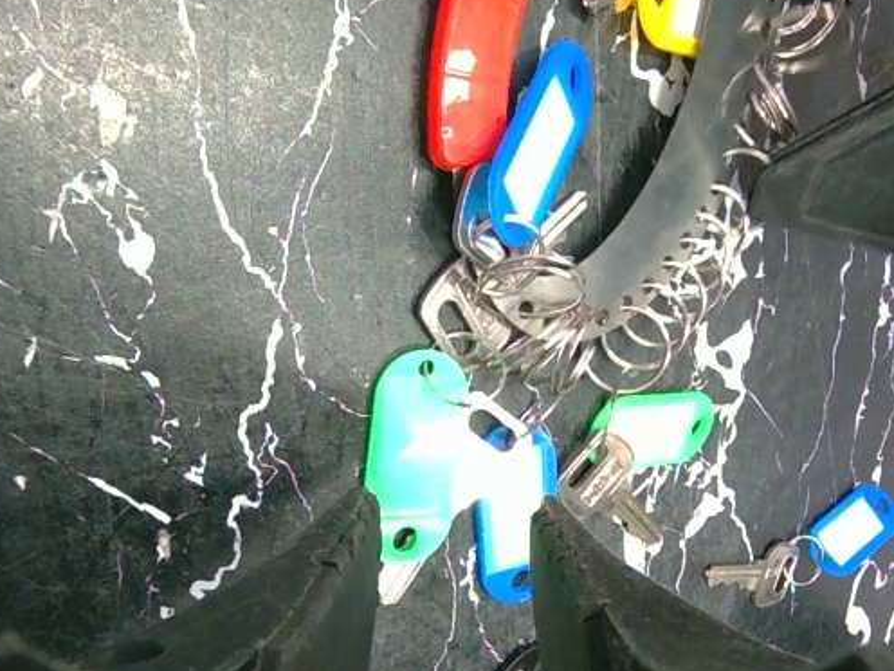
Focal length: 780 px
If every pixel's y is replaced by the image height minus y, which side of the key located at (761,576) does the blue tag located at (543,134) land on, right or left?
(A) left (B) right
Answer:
(A) left
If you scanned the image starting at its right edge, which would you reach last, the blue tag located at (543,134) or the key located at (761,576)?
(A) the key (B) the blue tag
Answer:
(B) the blue tag
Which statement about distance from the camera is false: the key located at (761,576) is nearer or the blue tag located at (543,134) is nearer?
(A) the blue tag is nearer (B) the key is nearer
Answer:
(B) the key is nearer
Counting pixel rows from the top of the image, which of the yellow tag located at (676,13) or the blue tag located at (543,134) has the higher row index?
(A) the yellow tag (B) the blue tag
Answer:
(B) the blue tag
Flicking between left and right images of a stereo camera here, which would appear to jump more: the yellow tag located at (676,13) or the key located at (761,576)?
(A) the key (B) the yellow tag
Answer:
(B) the yellow tag
